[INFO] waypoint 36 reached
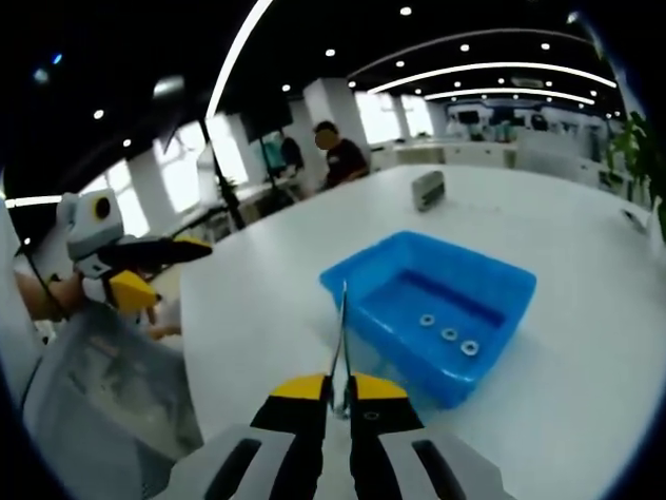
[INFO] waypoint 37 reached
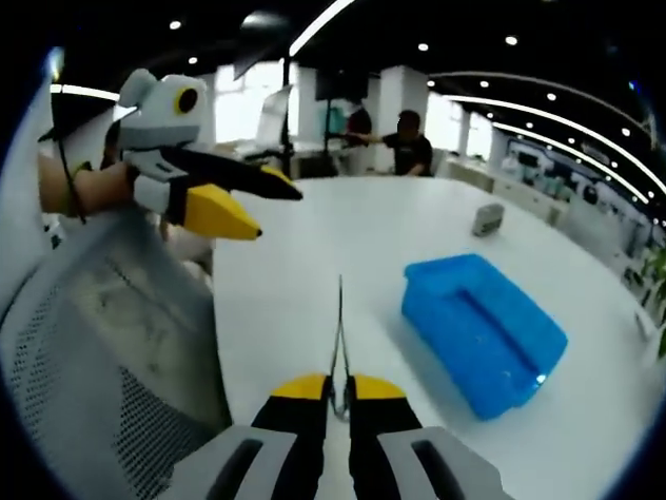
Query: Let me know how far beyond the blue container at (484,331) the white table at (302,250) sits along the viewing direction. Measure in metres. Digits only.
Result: 0.14
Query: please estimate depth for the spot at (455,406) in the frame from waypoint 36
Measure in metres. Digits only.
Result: 0.11
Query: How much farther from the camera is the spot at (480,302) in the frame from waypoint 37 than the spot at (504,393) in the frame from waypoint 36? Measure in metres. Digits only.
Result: 0.13
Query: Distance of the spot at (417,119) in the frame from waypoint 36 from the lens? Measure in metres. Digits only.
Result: 5.04
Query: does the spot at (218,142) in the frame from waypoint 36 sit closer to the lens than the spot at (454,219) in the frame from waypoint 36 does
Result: No.
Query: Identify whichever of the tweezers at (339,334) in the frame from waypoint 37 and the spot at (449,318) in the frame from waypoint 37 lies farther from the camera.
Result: tweezers at (339,334) in the frame from waypoint 37
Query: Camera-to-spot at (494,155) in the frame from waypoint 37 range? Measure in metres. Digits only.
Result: 4.58
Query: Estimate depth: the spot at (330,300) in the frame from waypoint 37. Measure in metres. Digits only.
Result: 0.25
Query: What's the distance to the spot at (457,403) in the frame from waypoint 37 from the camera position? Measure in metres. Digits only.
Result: 0.13
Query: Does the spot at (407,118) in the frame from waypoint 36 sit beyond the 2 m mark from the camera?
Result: Yes.
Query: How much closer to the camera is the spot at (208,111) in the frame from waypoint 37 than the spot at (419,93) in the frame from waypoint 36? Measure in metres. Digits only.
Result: 1.85
